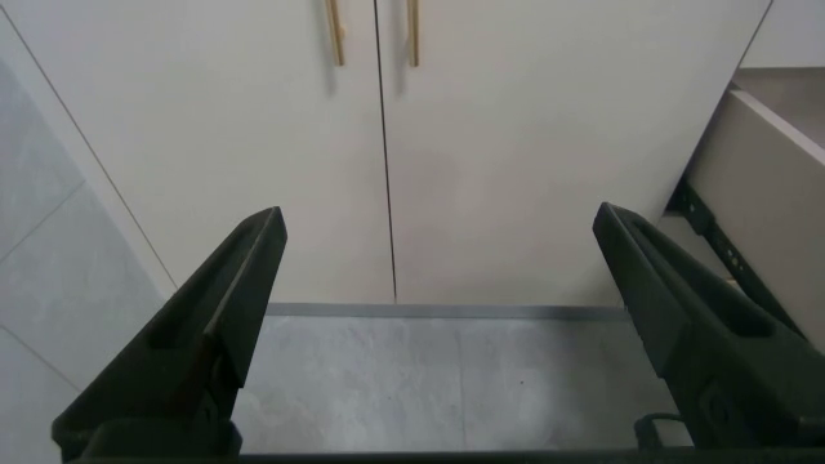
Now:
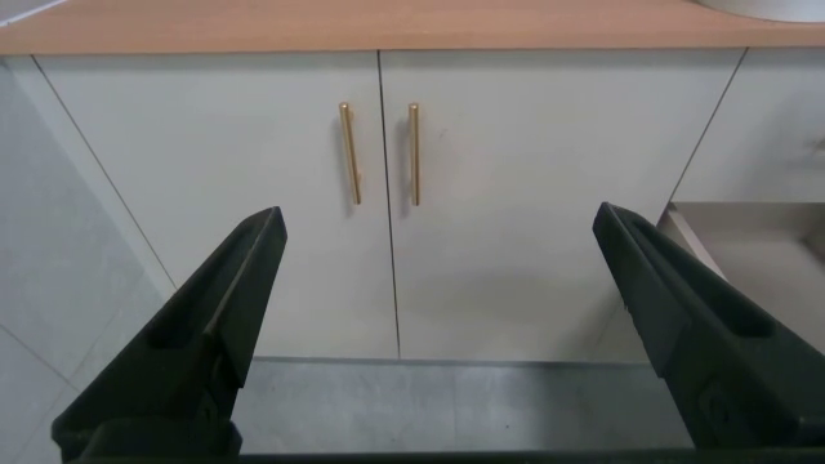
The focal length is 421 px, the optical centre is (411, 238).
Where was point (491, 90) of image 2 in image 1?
out of view
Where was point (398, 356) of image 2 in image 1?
[395, 301]
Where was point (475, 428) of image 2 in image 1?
[483, 384]
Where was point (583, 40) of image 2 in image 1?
out of view
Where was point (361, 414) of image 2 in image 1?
[352, 370]
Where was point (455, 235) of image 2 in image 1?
[463, 122]
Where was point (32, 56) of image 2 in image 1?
out of view
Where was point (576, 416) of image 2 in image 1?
[601, 371]
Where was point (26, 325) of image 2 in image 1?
out of view
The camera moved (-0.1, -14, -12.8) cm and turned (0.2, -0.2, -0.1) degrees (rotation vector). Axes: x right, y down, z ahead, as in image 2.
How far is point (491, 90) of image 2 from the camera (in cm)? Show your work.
Same point in image 1: out of view, so can't triangulate
Estimated depth: about 49.1 cm
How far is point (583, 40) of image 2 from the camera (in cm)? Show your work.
Same point in image 1: out of view, so can't triangulate
Estimated depth: about 44.2 cm
